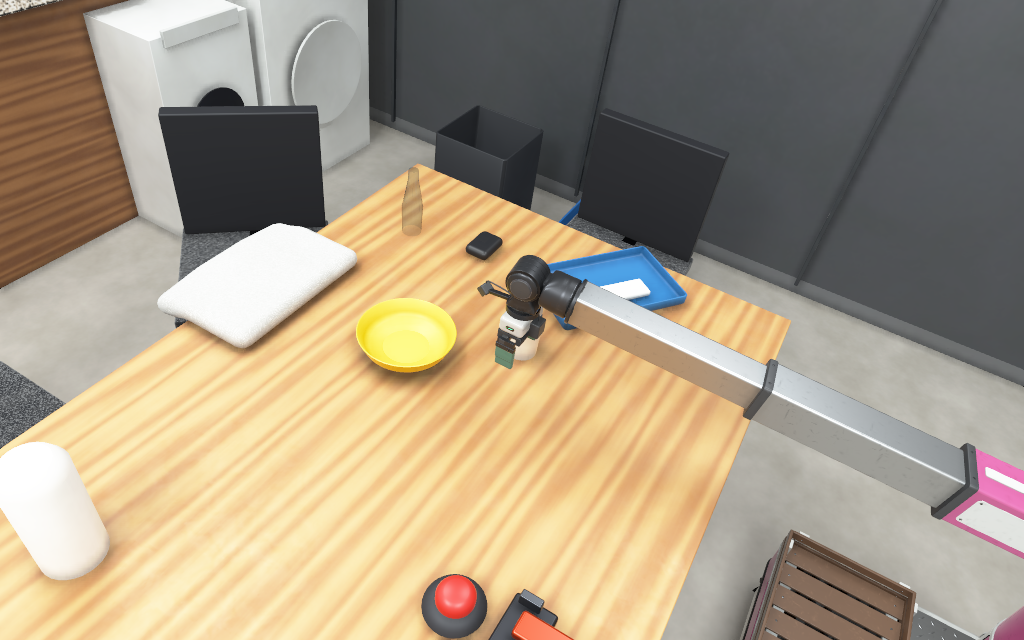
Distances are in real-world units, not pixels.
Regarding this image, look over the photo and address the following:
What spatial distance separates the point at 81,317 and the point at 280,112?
1.167m

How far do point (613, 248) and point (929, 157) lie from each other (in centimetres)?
147.1

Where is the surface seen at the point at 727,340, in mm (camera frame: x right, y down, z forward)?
(534, 51, 1773)

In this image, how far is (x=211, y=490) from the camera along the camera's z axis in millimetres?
1298

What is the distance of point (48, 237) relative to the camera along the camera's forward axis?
2.731m

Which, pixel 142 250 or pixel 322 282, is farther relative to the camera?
pixel 142 250

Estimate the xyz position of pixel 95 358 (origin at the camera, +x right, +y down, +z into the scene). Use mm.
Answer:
(-1433, 132, 2462)

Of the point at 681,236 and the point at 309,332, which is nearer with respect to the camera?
the point at 309,332

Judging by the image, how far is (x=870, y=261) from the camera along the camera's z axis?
2972 millimetres

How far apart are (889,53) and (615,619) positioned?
2.272 meters

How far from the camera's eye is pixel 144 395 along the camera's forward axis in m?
1.435

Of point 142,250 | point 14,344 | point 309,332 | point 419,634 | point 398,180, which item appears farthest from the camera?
point 142,250

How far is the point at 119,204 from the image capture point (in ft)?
9.679

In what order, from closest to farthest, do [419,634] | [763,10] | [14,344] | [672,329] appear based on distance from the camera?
[419,634] → [672,329] → [14,344] → [763,10]

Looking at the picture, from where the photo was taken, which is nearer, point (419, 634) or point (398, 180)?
point (419, 634)

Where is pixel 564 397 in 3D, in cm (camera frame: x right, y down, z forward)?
(11.5, 17.0, 156.8)

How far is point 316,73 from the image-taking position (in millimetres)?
3086

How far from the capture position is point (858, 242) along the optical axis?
2.953 m

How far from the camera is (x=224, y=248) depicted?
227.7 centimetres

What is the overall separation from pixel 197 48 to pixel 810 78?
226.3cm

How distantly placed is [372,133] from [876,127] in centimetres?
240.8

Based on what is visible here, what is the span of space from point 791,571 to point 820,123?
1.738m

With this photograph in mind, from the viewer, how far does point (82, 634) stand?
1092mm
